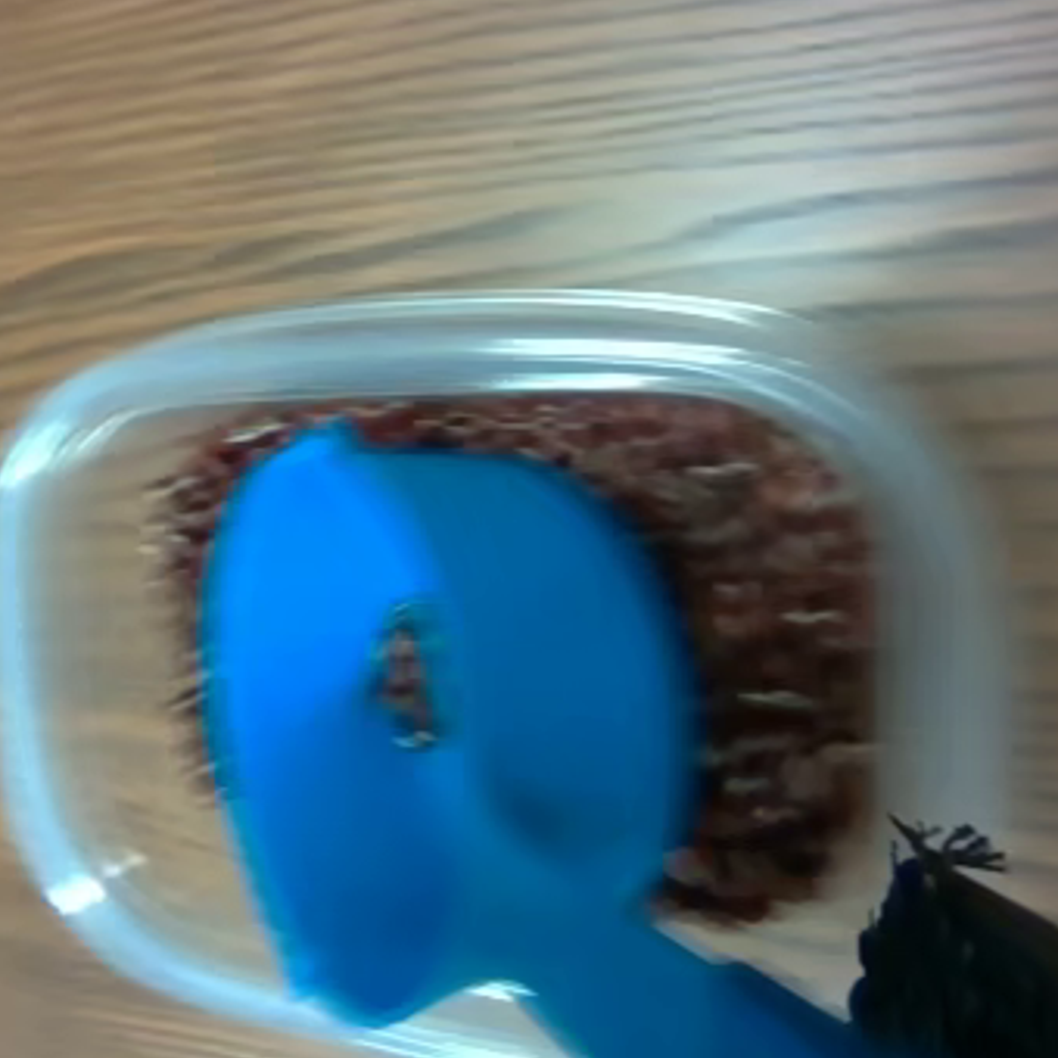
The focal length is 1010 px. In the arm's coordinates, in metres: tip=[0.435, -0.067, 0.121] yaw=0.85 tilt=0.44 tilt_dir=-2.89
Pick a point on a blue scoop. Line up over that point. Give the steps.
Blue scoop: at (458, 552)
Going straight down, the gripper lands at: (565, 686)
Offset right in the picture ≈ -0.017 m
Offset up in the picture ≈ 0.021 m
Picture right, in the arm's axes = (cos(yaw), sin(yaw)) = (cos(0.85), sin(0.85)) = (0.660, 0.751)
Picture up, in the arm's axes = (-sin(yaw), cos(yaw)) = (-0.751, 0.660)
Move = offset right × picture right + offset up × picture up = -0.017 × (0.660, 0.751) + 0.021 × (-0.751, 0.660) = (-0.027, 0.001) m
Goal = tip + move = (0.435, -0.067) + (-0.027, 0.001) = (0.408, -0.066) m
Distance to move = √((-0.027)² + 0.001²) = 0.027 m
Lined up before the move (within 0.02 m)? 0.027 ≥ 0.02, so no
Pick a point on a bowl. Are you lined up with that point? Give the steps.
Bowl: at (45, 648)
Going straight down, the gripper lands at: (565, 686)
Offset right in the picture ≈ -0.095 m
Offset up in the picture ≈ -0.002 m
Picture right, in the arm's axes = (cos(yaw), sin(yaw)) = (cos(0.85), sin(0.85)) = (0.660, 0.751)
Picture up, in the arm's axes = (-sin(yaw), cos(yaw)) = (-0.751, 0.660)
Move = offset right × picture right + offset up × picture up = -0.095 × (0.660, 0.751) + (-0.002) × (-0.751, 0.660) = (-0.061, -0.073) m
Goal = tip + move = (0.435, -0.067) + (-0.061, -0.073) = (0.374, -0.140) m
Distance to move = √((-0.061)² + (-0.073)²) = 0.095 m
Lined up (within 0.02 m)? 0.095 ≥ 0.02, so no
